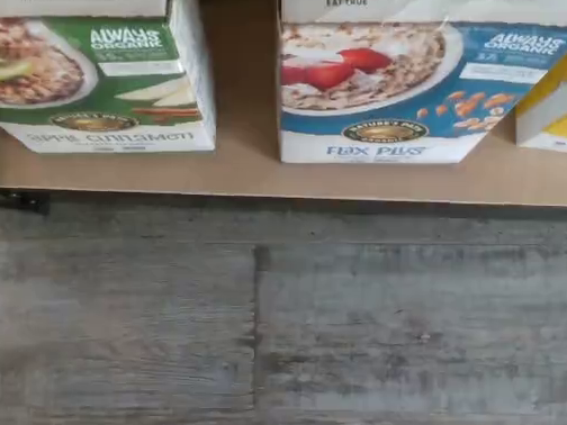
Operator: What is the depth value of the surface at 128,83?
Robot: Depth: 0.340 metres.
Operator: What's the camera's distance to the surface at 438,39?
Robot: Approximately 0.295 metres.
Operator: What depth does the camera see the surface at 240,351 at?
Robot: Around 0.539 metres.
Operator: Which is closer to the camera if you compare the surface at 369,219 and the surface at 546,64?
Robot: Looks like the surface at 546,64.
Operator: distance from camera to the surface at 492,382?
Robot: It's roughly 0.535 metres from the lens.
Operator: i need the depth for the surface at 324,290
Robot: I'd estimate 0.546 metres.
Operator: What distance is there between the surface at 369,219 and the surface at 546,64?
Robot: Close to 0.259 metres.
